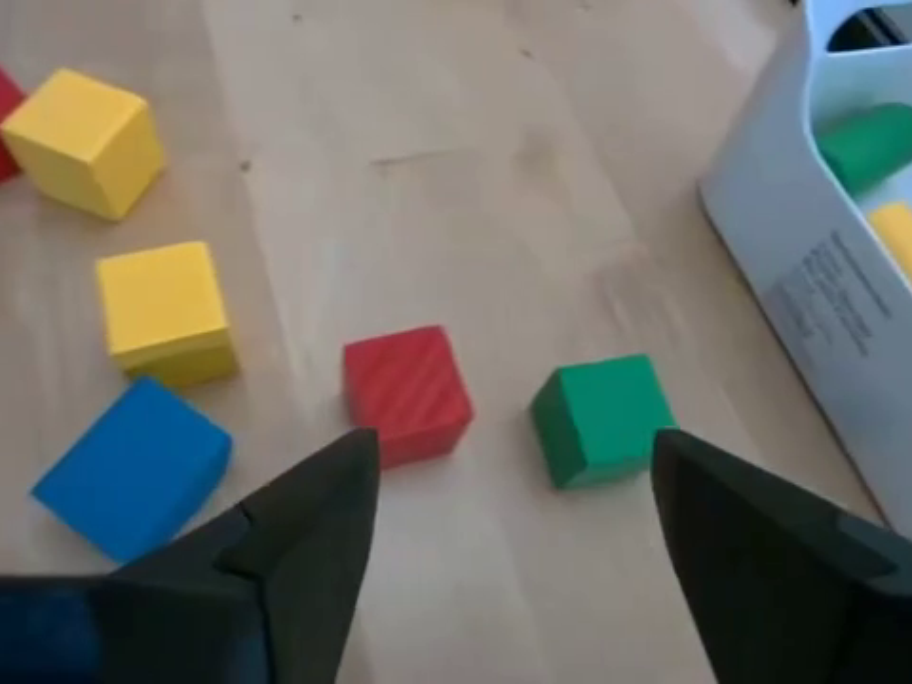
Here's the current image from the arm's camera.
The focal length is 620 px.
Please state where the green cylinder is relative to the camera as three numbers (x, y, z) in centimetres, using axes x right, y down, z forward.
[16.5, -8.1, 24.0]

